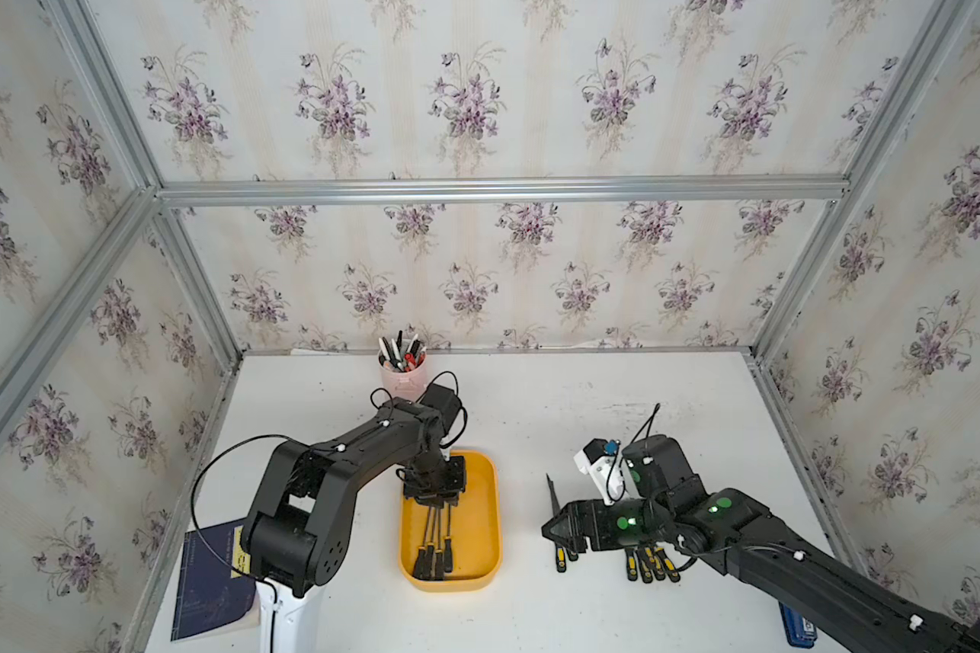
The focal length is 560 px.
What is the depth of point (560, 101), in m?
0.890
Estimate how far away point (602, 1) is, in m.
0.786
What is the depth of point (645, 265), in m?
1.121
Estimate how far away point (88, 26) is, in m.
0.769
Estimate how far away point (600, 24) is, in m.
0.809
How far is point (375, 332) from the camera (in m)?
1.228
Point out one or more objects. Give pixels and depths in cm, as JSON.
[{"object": "dark blue notebook", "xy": [209, 599], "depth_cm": 87.0}, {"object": "pens in cup", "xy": [395, 354], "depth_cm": 109.1}]
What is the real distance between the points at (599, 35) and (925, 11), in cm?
45.7
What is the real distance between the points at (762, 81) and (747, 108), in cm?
4.1
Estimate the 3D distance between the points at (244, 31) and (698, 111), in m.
0.703
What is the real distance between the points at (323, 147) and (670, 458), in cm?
74.7
